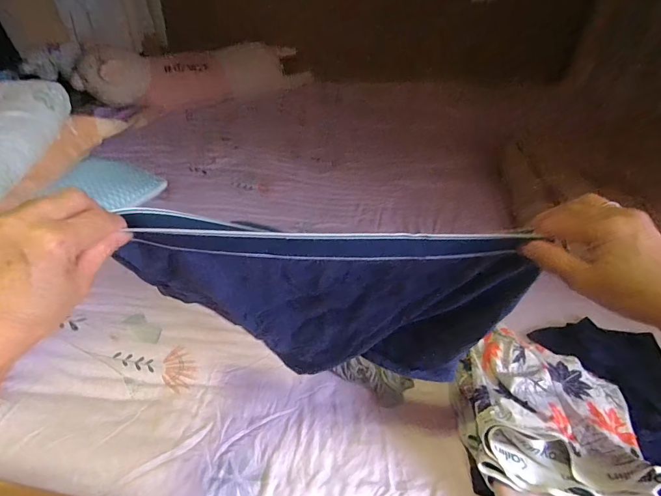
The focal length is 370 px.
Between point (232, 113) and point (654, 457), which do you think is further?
point (232, 113)

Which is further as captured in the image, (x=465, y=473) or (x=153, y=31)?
(x=153, y=31)

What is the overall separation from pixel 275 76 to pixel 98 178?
3.461 ft

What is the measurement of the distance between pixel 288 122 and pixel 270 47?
0.526m

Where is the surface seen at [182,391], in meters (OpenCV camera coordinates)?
(-0.228, 0.221, 0.573)

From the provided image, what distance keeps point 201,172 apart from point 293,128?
42.4 centimetres

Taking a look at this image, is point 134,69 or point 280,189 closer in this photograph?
point 280,189

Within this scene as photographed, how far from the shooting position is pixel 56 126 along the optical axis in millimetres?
752

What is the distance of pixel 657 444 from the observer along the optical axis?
0.516 metres

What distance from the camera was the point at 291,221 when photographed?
1001 mm

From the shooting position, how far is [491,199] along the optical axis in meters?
1.147

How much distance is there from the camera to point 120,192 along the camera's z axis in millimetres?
838

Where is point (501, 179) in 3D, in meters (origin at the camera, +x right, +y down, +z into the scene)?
(0.527, -0.210, 1.146)

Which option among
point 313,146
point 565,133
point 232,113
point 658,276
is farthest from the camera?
point 232,113

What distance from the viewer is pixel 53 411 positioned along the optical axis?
51.1 centimetres

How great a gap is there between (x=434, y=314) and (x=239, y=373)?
14.48 inches

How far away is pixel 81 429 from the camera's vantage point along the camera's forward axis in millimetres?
485

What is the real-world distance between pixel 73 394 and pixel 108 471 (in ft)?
0.489

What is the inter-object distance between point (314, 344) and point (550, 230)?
269mm

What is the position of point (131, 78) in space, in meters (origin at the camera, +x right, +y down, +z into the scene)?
(-0.751, -0.638, 1.399)

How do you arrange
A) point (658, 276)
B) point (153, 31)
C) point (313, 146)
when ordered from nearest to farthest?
point (658, 276) < point (313, 146) < point (153, 31)

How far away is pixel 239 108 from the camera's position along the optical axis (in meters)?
1.526

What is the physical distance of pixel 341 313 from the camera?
1.291 ft
